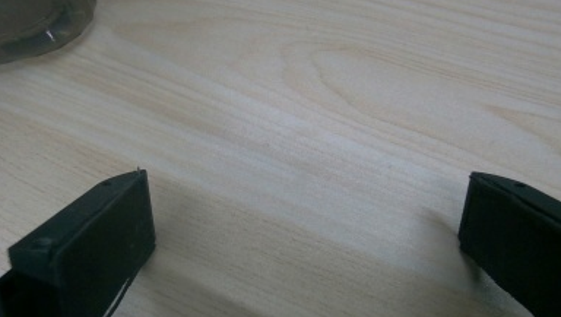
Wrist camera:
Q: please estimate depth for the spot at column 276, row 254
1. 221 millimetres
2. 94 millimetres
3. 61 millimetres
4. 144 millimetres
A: 2
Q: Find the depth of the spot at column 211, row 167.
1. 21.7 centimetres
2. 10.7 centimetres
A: 2
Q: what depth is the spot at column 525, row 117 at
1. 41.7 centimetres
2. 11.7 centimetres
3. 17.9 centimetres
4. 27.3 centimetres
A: 2
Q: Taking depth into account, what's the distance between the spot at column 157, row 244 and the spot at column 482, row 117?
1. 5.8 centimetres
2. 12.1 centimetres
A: 2
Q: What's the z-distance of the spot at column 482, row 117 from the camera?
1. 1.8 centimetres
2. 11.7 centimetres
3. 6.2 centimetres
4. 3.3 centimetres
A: 2
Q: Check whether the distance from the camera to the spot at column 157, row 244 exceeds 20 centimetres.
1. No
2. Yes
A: 1
